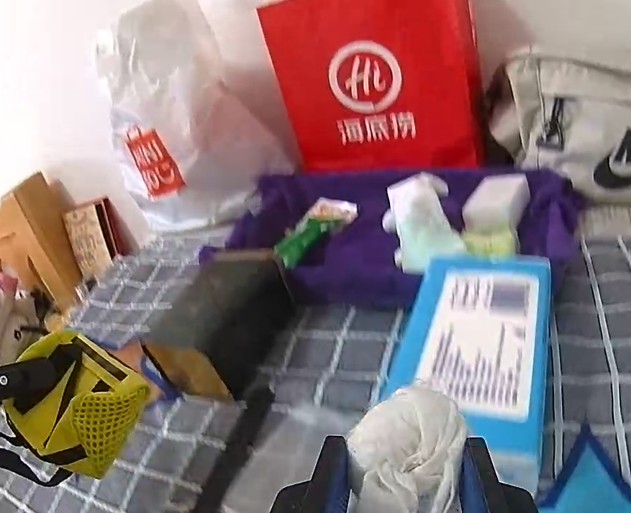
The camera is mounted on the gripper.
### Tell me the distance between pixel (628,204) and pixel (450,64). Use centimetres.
25.4 centimetres

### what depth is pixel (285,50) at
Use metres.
0.499 metres

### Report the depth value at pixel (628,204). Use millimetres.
409 millimetres

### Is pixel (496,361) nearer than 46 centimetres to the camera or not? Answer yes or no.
Yes

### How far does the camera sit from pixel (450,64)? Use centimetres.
43.7 centimetres

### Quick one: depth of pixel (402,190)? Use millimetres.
417 millimetres

